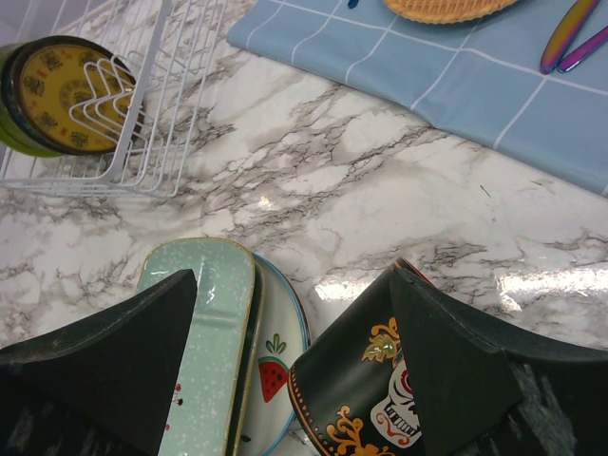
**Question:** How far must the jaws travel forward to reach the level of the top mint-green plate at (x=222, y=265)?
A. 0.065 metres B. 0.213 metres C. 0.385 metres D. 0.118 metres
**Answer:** D

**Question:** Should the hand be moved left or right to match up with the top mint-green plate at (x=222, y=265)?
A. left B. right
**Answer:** A

